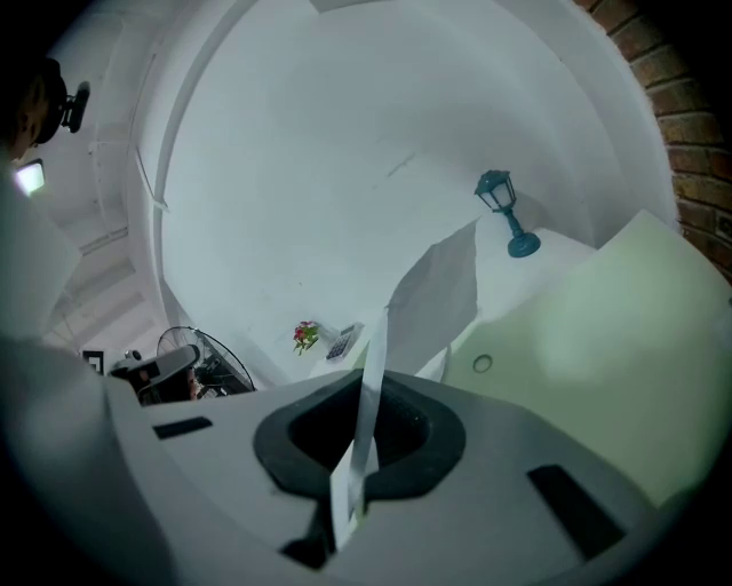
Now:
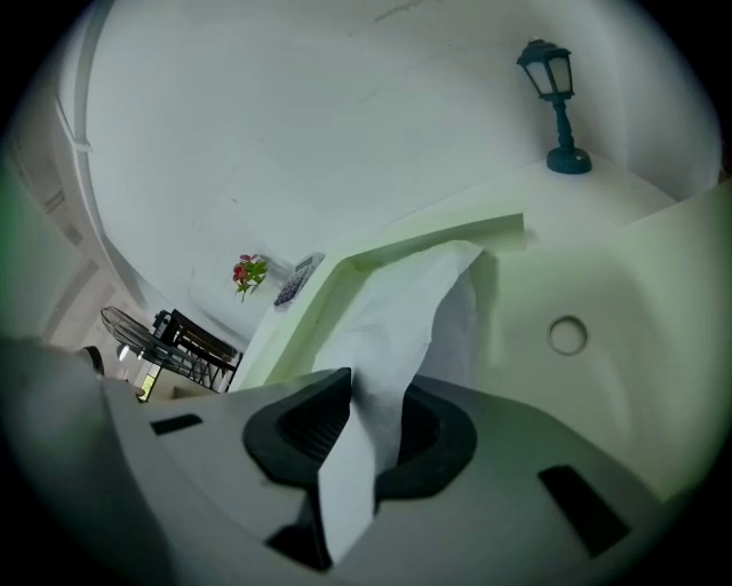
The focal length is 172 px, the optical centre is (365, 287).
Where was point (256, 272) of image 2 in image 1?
[310, 334]
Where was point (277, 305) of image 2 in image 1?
[328, 358]
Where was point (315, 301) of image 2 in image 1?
[361, 353]
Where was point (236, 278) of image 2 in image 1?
[296, 337]
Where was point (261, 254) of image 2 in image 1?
[314, 321]
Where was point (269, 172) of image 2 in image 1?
[327, 270]
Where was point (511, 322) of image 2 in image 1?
[457, 359]
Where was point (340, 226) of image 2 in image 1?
[373, 305]
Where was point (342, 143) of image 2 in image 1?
[373, 256]
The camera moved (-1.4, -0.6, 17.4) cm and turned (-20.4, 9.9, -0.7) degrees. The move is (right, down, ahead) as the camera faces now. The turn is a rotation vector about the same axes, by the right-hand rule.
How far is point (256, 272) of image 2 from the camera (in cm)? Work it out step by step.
Same point in image 1: (310, 334)
Lens distortion: too large to triangulate
Estimated depth ≈ 42.0 cm
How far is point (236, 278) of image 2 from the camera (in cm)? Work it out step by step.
Same point in image 1: (296, 337)
Lens distortion: too large to triangulate
Estimated depth ≈ 39.2 cm
